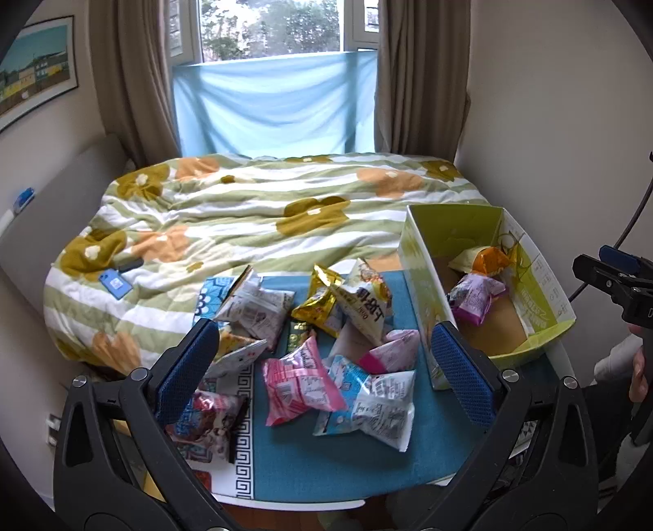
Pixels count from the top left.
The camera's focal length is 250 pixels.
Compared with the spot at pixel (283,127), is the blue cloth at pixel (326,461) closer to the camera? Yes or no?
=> yes
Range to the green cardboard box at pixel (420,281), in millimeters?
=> Roughly 401 millimeters.
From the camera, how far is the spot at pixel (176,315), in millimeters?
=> Roughly 666 millimeters.
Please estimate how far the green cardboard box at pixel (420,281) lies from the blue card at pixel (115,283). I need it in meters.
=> I'd say 0.976 meters.
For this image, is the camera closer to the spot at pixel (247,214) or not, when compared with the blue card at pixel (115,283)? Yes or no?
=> no
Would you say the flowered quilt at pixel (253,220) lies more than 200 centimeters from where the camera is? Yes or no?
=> no
